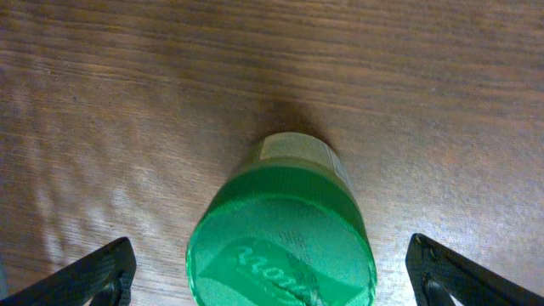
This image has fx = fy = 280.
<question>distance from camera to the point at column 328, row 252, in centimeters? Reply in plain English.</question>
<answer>In camera coordinates, the point at column 328, row 252 has a depth of 8.9 cm.</answer>
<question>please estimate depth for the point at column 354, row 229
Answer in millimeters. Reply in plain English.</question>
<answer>The point at column 354, row 229 lies at roughly 86 mm from the camera.</answer>
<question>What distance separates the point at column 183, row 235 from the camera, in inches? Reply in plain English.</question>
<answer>From the lens, the point at column 183, row 235 is about 7.7 in away.</answer>
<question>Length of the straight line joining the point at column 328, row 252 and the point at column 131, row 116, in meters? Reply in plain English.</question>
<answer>The segment joining the point at column 328, row 252 and the point at column 131, row 116 has a length of 0.147 m.</answer>
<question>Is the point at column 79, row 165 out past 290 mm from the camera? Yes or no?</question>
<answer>No</answer>
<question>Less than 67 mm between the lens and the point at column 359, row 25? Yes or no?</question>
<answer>No</answer>
